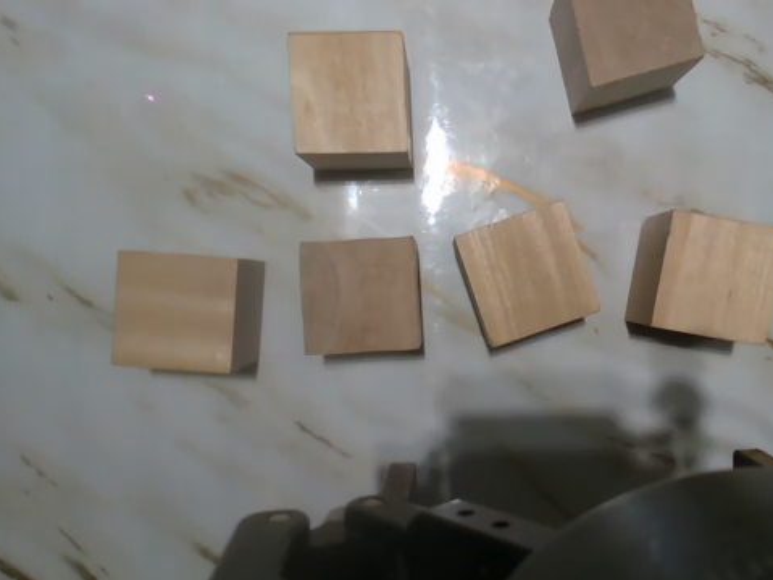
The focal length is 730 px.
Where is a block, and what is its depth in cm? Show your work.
Pixel: (707, 267)
Edges: (695, 333), (717, 217)
Size in pixels = √((717 - 695)² + (333 - 217)²) = 118 px
Physical size ≈ 5.9 cm
Depth = focal length · physical size / size in pixels = 730 · 5.9 / 118 = 36.5 cm
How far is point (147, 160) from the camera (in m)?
0.43
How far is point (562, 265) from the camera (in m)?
0.37
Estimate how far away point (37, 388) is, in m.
0.43
